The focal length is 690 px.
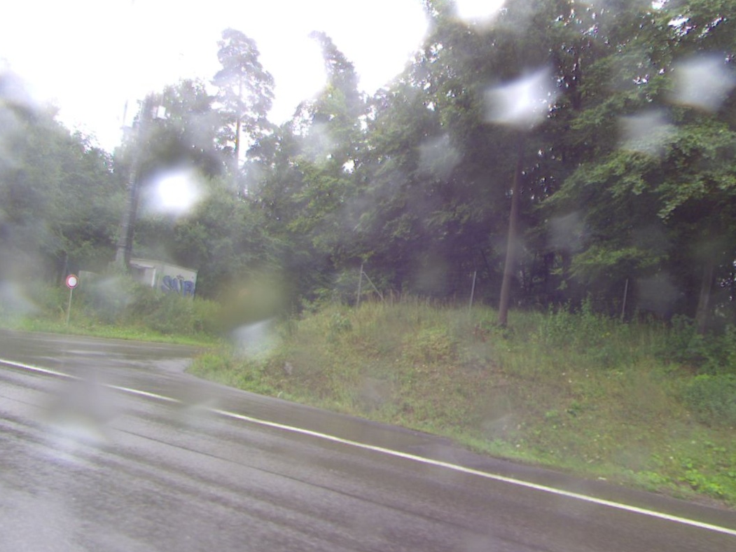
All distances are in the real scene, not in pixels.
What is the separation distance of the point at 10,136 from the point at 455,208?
26.1 meters

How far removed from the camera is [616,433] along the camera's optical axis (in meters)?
12.4

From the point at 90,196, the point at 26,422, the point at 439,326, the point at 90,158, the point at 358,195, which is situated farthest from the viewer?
the point at 90,158

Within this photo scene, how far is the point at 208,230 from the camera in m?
51.8

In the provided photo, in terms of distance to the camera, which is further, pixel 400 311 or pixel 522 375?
pixel 400 311

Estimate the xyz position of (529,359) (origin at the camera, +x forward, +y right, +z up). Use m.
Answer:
(16.10, 3.86, -1.91)

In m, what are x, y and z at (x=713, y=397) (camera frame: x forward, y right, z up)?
(13.07, 6.90, -2.31)

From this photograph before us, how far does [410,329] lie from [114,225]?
122 ft

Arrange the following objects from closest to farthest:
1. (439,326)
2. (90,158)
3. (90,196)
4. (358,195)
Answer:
(439,326)
(358,195)
(90,196)
(90,158)

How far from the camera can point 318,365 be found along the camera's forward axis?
711 inches

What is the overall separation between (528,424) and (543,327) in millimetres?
6276

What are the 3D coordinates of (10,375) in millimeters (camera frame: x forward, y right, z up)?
(13914, -6847, -1876)

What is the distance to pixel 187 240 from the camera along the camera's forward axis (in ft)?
163

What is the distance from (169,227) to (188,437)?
42.9m

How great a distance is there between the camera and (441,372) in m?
16.4

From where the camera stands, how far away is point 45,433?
26.9 ft

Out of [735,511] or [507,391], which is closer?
[735,511]

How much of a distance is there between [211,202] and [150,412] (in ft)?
136

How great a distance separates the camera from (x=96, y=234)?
5212 centimetres

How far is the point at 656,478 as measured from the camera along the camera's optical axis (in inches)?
412

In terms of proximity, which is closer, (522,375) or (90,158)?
(522,375)

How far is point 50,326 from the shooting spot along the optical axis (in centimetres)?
3309

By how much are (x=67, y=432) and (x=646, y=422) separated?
9962 millimetres
